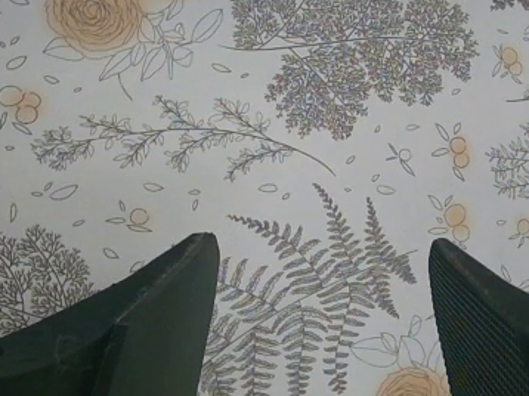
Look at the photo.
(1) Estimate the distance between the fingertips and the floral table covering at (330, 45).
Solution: 0.159 m
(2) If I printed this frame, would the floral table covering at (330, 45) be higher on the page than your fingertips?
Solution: yes
